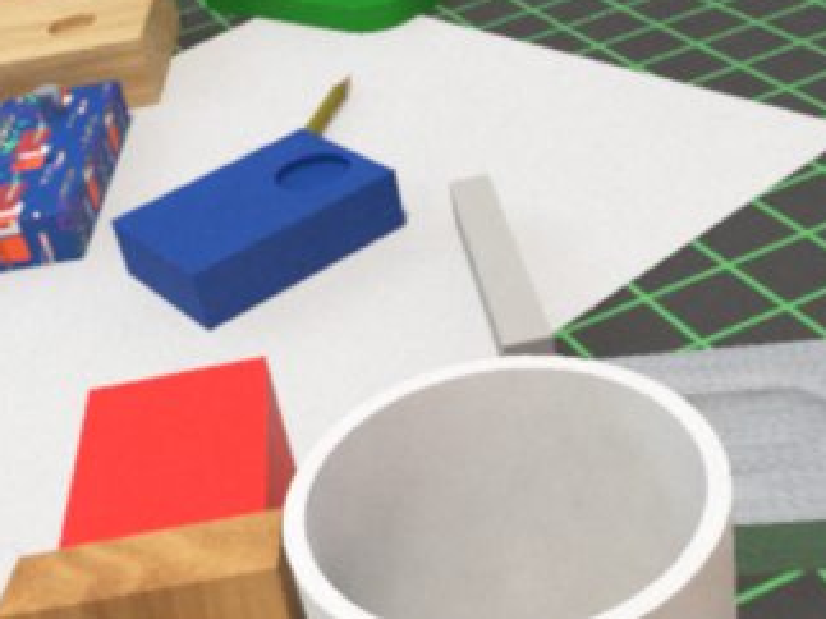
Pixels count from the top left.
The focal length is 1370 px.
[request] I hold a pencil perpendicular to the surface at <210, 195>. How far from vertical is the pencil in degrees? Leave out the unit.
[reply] 0
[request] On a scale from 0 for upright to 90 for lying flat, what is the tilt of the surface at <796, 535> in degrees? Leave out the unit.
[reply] 0
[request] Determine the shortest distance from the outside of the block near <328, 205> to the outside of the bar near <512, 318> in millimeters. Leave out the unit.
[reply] 22
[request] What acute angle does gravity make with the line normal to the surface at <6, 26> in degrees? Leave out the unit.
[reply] 0
